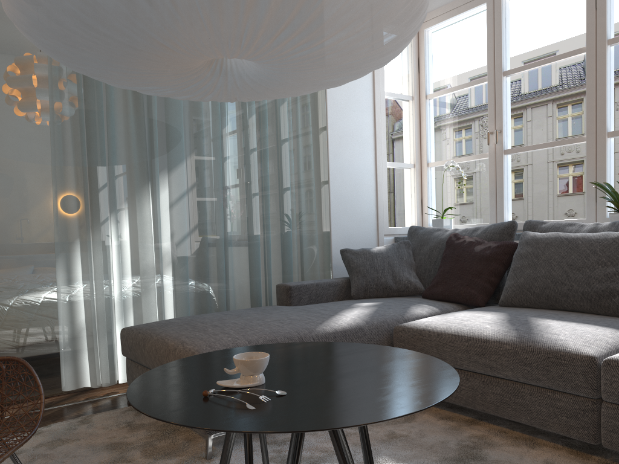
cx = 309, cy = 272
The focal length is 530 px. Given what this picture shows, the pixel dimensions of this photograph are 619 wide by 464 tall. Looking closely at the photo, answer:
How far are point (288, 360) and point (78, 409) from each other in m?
1.65

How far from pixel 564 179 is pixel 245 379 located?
209 feet

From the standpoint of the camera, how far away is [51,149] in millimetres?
2710

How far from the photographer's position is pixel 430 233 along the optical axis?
3.50 meters

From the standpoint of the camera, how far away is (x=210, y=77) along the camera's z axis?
210 centimetres

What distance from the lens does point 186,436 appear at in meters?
2.26

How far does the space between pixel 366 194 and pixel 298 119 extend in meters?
0.76

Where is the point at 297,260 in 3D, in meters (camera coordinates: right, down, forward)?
(-0.08, -0.08, 3.63)

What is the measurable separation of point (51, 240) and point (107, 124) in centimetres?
69

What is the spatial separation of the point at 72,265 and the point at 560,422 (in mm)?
2371

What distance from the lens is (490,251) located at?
294cm

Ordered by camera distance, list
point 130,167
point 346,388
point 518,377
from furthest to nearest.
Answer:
point 130,167, point 518,377, point 346,388

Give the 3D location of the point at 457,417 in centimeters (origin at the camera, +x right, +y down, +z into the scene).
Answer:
(66, 64, 237)

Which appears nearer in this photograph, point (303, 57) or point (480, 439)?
point (303, 57)

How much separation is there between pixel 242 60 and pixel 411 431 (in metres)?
1.63

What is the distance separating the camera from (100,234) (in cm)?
286

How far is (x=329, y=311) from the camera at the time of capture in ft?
9.11

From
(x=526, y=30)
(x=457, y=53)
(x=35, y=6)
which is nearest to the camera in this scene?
(x=35, y=6)

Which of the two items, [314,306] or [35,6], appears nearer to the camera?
[35,6]

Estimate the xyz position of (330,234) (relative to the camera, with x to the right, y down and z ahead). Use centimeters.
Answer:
(15, -27, 379)

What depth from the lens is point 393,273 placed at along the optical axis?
10.9ft

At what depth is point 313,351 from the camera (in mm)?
1677

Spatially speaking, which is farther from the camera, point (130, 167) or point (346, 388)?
point (130, 167)
